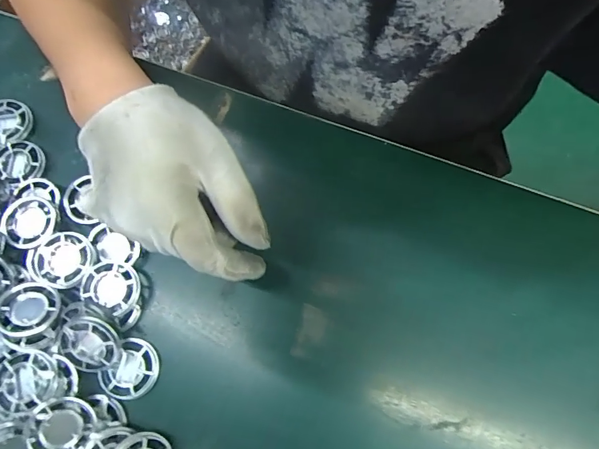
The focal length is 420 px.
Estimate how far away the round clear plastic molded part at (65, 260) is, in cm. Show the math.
Opposite edges: (26, 259), (95, 259)
True size ≈ 4.9 cm
Size in the image = 95 - 26 = 69 px
Depth = focal length · true size / size in the image = 420 · 4.9 / 69 = 29.8 cm
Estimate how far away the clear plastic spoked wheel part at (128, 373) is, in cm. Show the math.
Opposite edges: (151, 345), (111, 396)
True size ≈ 4.4 cm
Size in the image = √((151 - 111)² + (396 - 345)²) = 65 px
Depth = focal length · true size / size in the image = 420 · 4.4 / 65 = 28.4 cm
